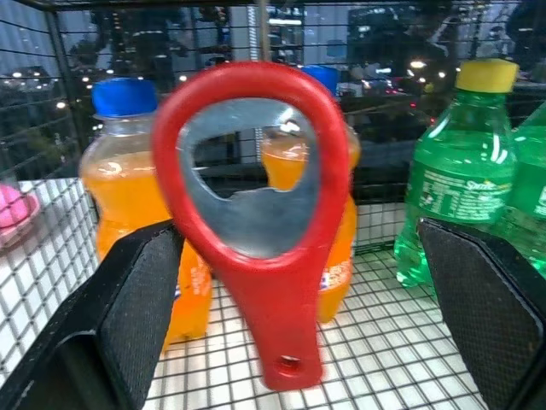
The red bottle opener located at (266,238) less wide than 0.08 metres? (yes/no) yes
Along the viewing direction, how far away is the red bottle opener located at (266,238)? 0.086 metres
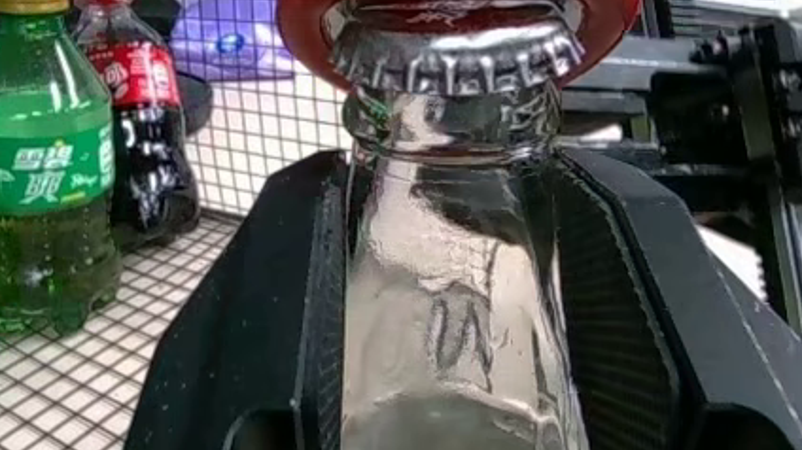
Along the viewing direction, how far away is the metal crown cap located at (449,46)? 0.080 metres
